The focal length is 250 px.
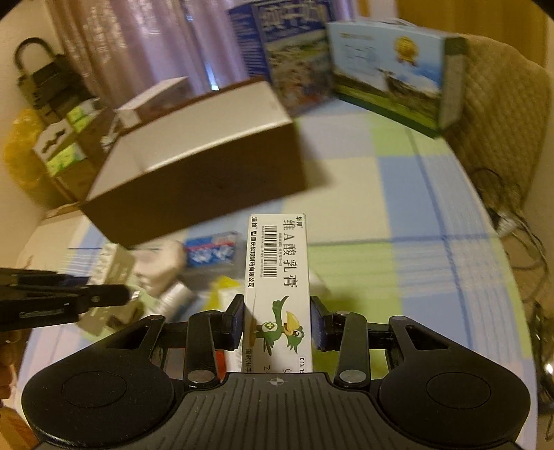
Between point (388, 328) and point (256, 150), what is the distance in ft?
0.909

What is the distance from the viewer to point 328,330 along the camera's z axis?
96mm

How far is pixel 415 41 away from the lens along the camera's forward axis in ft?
0.947

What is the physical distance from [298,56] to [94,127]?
43.96 inches

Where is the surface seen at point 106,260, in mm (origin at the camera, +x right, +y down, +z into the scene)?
(-153, 19, 195)

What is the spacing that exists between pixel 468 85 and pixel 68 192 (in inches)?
70.61

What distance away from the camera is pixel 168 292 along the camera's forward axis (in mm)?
291

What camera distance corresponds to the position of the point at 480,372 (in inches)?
1.82

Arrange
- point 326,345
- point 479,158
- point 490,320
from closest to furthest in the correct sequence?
1. point 326,345
2. point 490,320
3. point 479,158

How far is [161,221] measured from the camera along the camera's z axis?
368mm

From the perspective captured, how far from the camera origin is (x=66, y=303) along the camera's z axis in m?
0.128

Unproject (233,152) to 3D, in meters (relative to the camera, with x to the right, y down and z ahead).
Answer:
(-0.054, -0.108, 0.307)

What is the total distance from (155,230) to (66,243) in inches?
39.38

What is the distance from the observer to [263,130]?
0.958 ft

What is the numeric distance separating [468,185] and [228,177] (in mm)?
366

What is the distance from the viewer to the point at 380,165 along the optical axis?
15.15 inches

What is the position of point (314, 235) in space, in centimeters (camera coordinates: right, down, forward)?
(4.9, -0.5, 33.1)

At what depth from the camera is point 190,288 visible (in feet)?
1.057

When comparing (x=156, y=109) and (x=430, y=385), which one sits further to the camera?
(x=156, y=109)

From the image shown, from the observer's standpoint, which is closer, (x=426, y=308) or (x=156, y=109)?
(x=426, y=308)

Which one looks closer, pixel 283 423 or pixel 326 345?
pixel 283 423

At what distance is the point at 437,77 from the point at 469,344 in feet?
1.305

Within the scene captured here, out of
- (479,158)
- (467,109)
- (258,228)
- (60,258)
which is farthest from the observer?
(60,258)
